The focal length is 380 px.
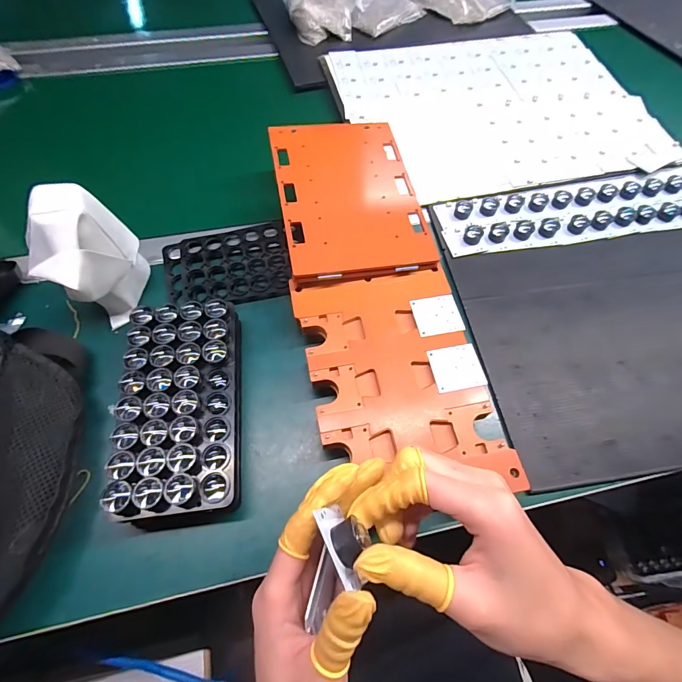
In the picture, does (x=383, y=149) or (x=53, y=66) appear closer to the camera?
(x=383, y=149)

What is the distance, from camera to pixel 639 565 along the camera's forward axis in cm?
76.5

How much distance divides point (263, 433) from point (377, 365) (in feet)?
0.42

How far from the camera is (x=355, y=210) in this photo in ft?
1.41

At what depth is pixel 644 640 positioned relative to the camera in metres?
0.21

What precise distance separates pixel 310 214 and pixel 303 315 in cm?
12.0

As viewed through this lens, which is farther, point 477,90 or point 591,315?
point 477,90

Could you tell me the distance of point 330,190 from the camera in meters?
0.44

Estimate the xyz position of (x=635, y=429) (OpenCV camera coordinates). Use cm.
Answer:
(28.8, 8.6, 36.9)

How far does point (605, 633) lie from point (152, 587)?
324 millimetres

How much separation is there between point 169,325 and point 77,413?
0.372 ft

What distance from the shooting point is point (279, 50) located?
678 mm

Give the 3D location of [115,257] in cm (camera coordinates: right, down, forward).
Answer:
(-22.0, -8.2, 36.9)

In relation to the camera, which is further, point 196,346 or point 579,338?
point 579,338

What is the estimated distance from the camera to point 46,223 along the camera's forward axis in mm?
331

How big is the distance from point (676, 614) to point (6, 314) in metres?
1.18

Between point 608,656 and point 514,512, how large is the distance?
0.09 m

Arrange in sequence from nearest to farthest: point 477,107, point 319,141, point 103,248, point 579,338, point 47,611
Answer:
1. point 47,611
2. point 103,248
3. point 579,338
4. point 319,141
5. point 477,107

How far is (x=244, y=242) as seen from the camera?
46.7 cm

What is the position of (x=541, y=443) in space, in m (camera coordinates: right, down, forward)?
(0.190, 0.097, 0.359)

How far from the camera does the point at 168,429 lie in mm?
315

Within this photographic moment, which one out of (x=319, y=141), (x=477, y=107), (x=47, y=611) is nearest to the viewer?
(x=47, y=611)

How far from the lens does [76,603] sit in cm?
29.9
